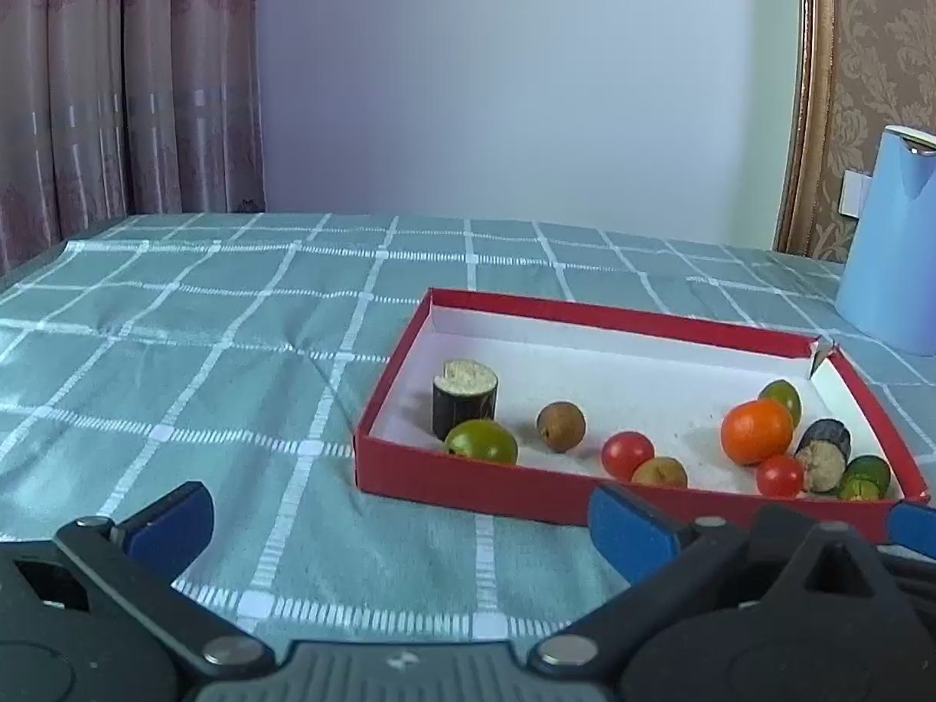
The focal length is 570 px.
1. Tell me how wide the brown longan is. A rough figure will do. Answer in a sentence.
I'd estimate 26 mm.
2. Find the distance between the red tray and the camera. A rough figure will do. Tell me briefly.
237 mm from the camera.
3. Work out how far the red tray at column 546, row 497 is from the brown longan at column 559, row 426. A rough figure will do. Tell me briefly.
Approximately 59 mm.
